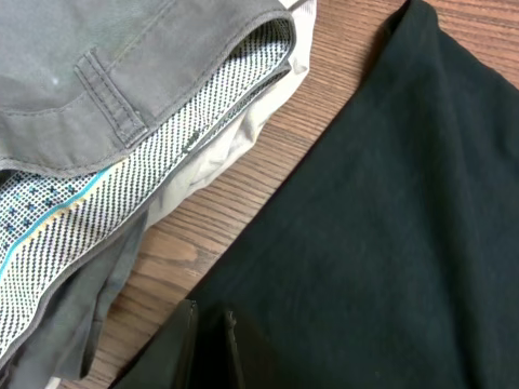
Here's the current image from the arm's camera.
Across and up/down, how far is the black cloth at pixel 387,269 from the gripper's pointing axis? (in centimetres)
right: 10.3 centimetres / down: 5.7 centimetres

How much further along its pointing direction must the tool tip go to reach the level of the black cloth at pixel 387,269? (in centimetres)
around 9.4 centimetres

